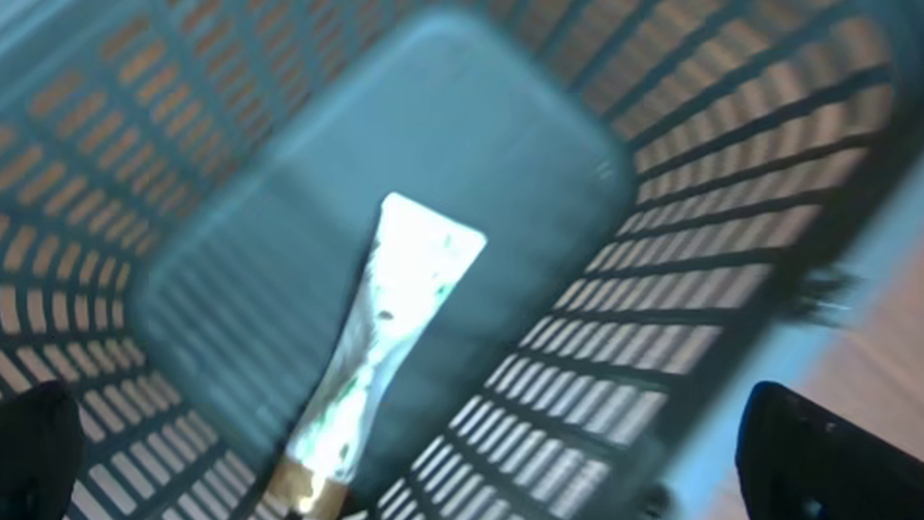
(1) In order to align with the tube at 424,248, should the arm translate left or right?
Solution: Confirmed: right.
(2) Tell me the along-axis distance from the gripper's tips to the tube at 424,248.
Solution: Approx. 12 inches.
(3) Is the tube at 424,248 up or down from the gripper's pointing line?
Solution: It's down.
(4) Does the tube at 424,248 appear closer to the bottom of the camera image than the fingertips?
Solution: No.
